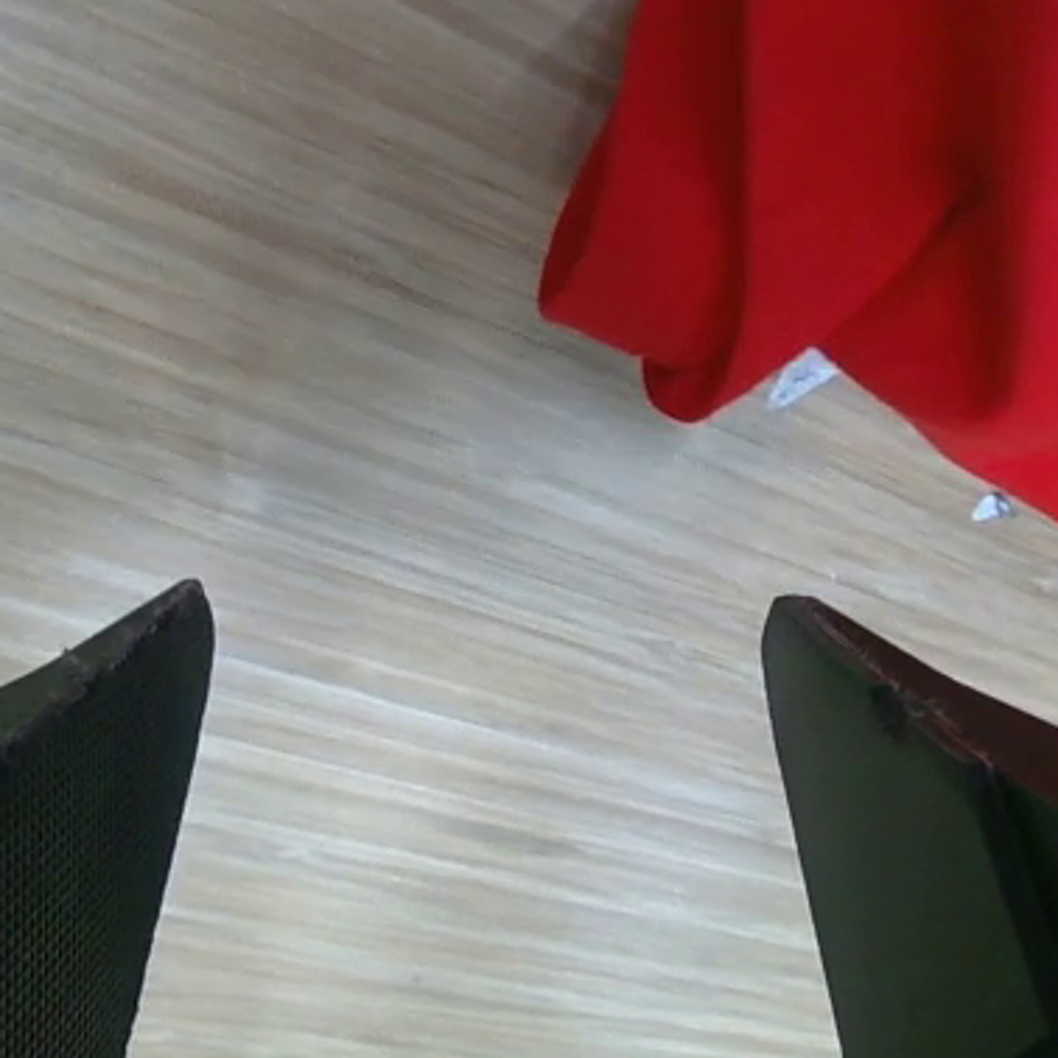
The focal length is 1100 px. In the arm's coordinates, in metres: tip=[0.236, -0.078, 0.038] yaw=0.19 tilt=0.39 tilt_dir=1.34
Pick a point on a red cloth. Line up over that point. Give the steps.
Red cloth: at (1011, 110)
Where the gripper would land: (469, 515)
Error right in the image ≈ 0.070 m
Error up in the image ≈ 0.062 m
Image right, in the arm's axes = (cos(yaw), sin(yaw)) = (cos(0.19), sin(0.19)) = (0.982, 0.189)
Image up, in the arm's axes = (-sin(yaw), cos(yaw)) = (-0.189, 0.982)
Move = error right × image right + error up × image up = 0.070 × (0.982, 0.189) + 0.062 × (-0.189, 0.982) = (0.057, 0.074) m
Target = tip + move = (0.236, -0.078) + (0.057, 0.074) = (0.293, -0.004) m
Distance to move = √(0.057² + 0.074²) = 0.093 m
Already lined up (within 0.02 m)? 0.093 ≥ 0.02, so no
